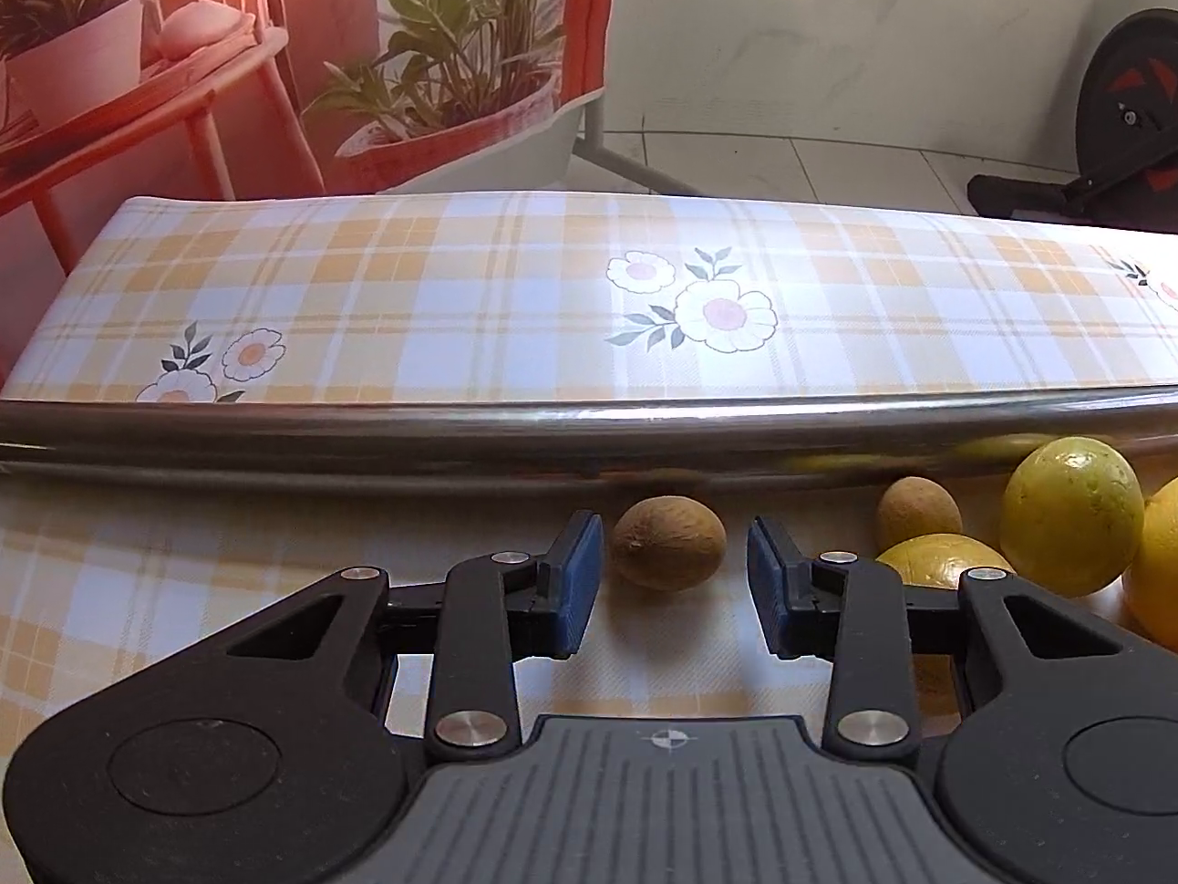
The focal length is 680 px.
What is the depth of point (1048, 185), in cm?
122.5
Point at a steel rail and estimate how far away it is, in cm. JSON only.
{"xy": [685, 430], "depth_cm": 18.5}
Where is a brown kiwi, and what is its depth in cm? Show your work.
Pixel: (668, 541)
Edge pixels: (667, 495), (667, 593)
Size in pixels = 593 - 495 = 98 px
Actual size ≈ 2.6 cm
Distance from the camera = focal length × actual size / size in pixels = 680 × 2.6 / 98 = 18.0 cm
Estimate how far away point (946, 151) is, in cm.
137.0
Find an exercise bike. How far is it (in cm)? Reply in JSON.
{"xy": [1177, 115], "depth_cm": 88.2}
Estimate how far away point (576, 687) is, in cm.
15.8
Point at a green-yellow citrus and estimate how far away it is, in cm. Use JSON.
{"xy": [1072, 516], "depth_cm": 16.2}
